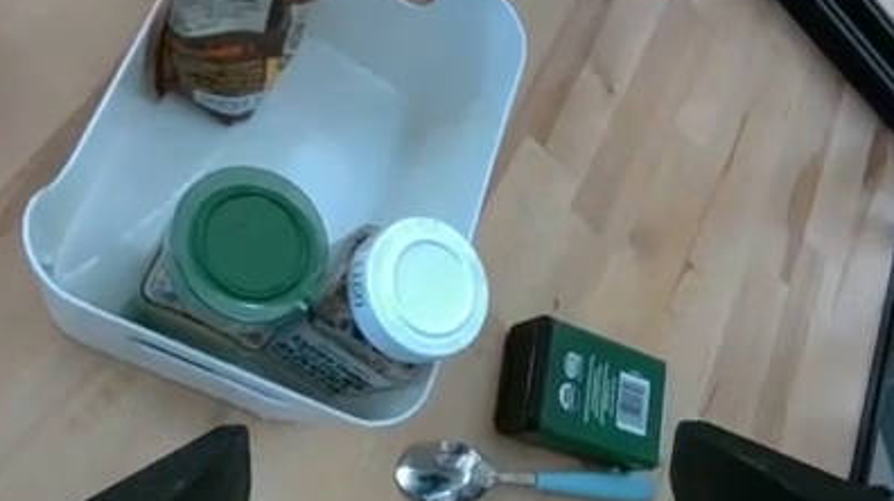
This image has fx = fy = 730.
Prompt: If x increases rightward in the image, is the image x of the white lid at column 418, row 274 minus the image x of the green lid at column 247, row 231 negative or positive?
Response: positive

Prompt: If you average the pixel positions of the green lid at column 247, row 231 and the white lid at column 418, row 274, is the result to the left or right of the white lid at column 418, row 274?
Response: left

